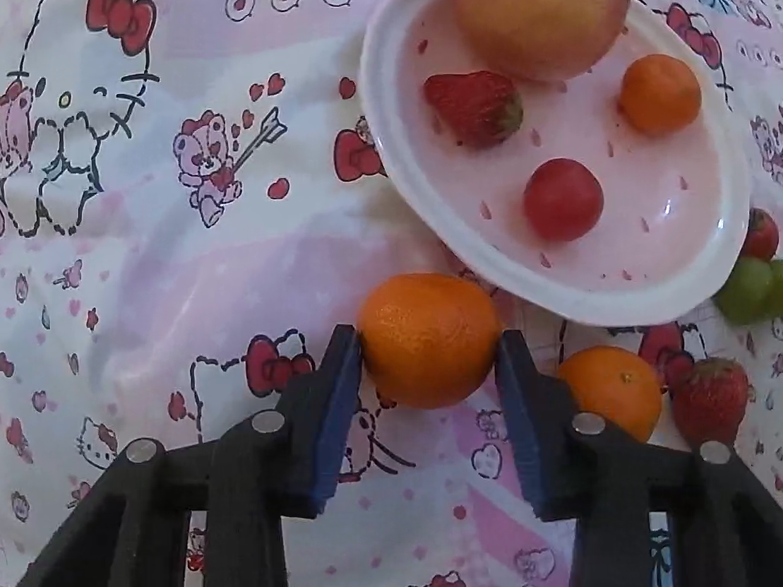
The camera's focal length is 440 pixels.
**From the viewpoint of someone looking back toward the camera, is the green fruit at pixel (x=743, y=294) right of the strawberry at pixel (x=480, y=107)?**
no

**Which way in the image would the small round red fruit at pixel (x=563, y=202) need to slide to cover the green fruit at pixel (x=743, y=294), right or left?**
right

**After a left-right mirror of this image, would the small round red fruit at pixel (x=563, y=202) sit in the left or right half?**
left

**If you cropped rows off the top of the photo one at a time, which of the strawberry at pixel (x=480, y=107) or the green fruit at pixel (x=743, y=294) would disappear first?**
the strawberry

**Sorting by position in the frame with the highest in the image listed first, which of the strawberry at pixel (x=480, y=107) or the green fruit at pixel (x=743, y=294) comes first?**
the strawberry

